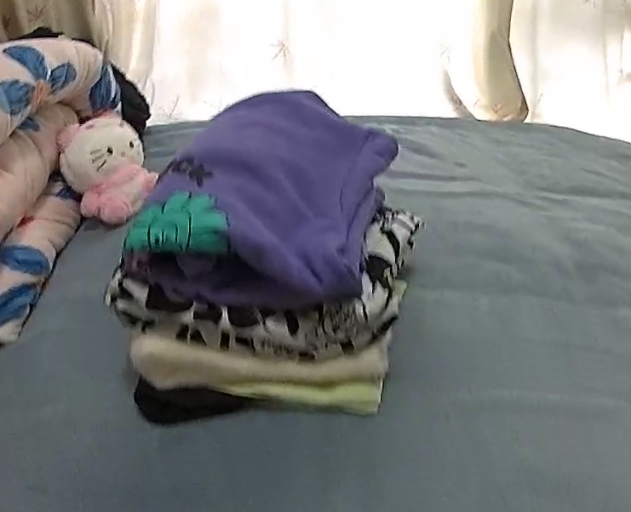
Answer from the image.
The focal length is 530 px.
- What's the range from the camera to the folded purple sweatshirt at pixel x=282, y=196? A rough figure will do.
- about 52cm
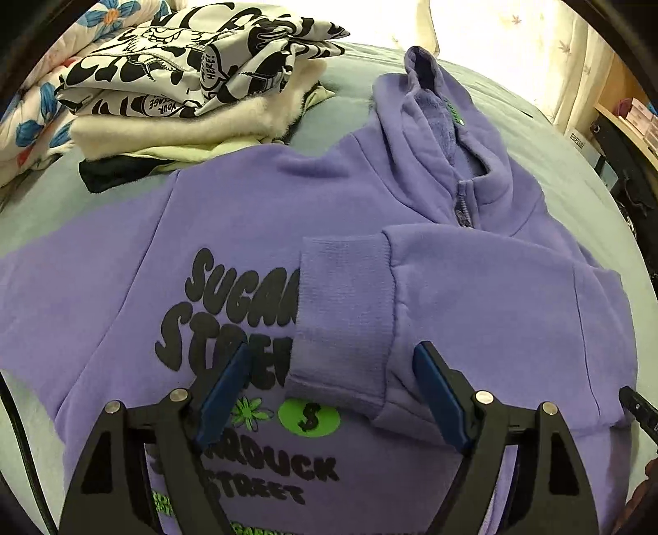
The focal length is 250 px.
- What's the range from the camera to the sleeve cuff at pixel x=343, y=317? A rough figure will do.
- about 12cm
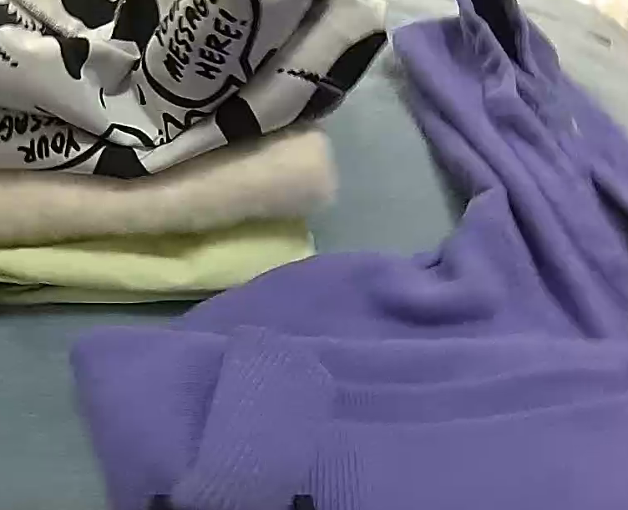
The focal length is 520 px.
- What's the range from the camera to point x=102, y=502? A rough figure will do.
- about 13cm
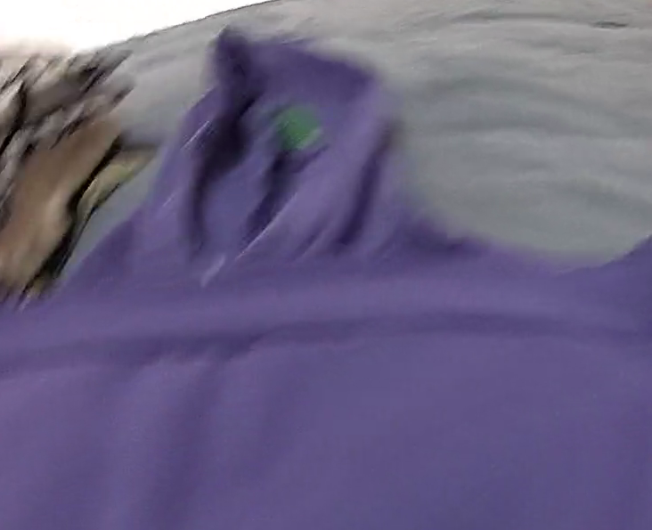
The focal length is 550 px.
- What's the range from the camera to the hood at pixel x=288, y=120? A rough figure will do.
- about 39cm
